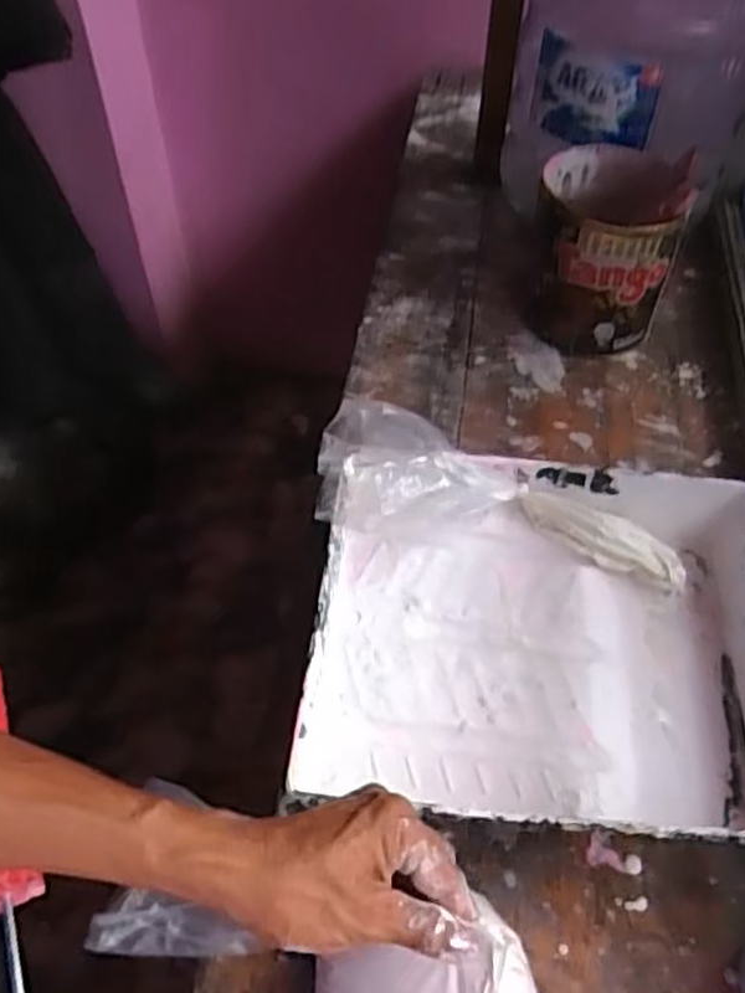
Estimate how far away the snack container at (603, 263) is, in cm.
86.2
